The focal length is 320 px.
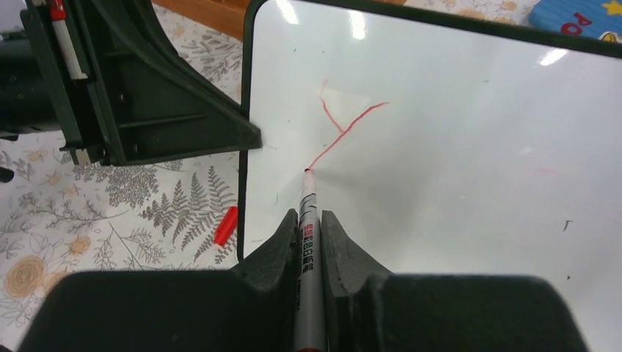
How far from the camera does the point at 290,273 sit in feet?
0.274

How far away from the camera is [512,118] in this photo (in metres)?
0.153

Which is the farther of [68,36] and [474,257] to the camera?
[474,257]

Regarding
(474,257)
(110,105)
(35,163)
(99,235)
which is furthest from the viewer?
(35,163)

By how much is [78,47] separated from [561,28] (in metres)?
0.447

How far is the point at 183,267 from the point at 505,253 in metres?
0.265

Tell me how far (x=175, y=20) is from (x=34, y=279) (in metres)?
0.358

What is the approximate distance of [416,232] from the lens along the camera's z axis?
0.198 meters

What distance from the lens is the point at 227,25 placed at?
0.405 meters

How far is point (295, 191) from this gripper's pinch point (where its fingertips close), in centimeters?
5.8

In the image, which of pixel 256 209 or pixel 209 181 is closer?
pixel 256 209

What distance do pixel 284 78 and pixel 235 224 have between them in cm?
17.8

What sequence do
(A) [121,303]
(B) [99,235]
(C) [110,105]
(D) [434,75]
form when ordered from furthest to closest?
(B) [99,235] → (C) [110,105] → (D) [434,75] → (A) [121,303]

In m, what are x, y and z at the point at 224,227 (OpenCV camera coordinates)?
(-0.086, 0.046, 0.303)

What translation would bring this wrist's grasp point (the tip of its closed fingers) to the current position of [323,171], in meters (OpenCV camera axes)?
(0.007, -0.023, 0.044)

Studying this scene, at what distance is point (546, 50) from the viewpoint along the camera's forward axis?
0.137m

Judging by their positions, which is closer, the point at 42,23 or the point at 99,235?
the point at 42,23

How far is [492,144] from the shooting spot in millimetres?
161

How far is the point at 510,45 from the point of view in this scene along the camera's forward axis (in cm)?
13.9

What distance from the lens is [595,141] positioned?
0.487 ft

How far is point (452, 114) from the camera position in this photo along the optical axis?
0.158 m

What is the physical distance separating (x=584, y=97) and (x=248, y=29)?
0.534 ft

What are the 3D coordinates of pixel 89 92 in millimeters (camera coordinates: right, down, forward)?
(-122, -47, 170)

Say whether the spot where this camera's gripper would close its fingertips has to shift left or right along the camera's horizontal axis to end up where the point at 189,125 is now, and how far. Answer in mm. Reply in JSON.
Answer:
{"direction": "left", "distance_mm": 74}

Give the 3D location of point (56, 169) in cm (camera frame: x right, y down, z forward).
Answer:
(-29.3, -1.2, 35.6)

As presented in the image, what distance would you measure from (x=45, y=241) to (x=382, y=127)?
35.7 cm

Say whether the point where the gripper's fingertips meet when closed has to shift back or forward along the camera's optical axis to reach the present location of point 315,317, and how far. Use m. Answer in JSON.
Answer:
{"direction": "back", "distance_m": 0.067}
